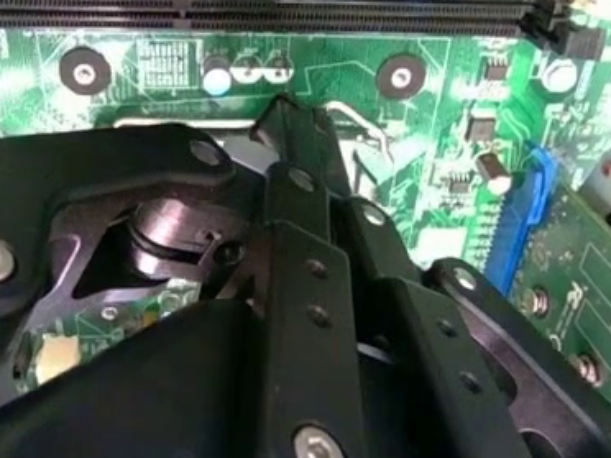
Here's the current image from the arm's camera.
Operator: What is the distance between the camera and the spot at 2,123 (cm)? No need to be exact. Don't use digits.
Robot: Fifteen centimetres.
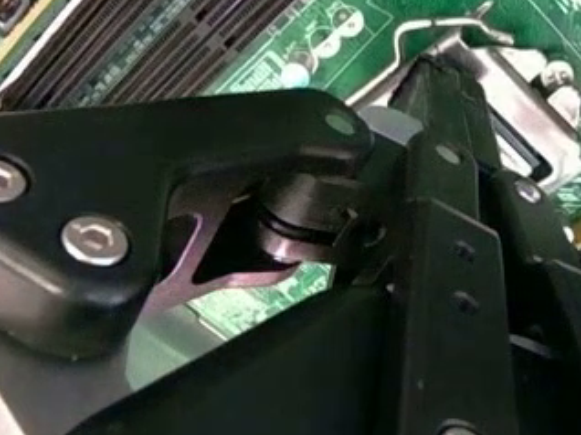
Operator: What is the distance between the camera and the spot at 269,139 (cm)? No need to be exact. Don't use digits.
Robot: Ten centimetres.
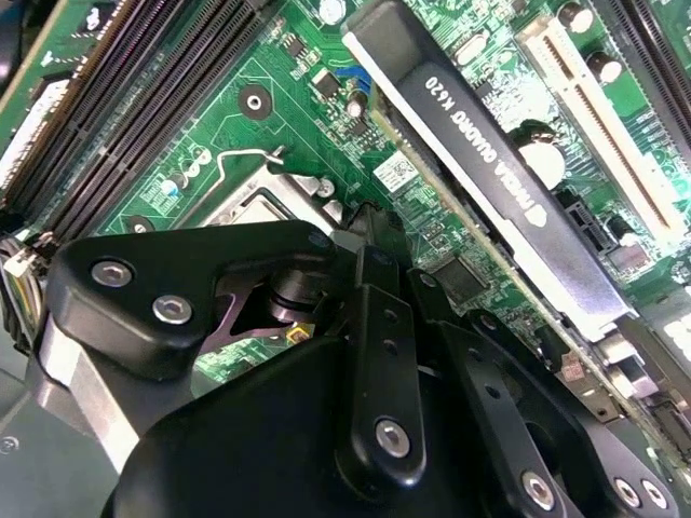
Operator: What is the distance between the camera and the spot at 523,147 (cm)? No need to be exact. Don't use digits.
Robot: Fourteen centimetres.
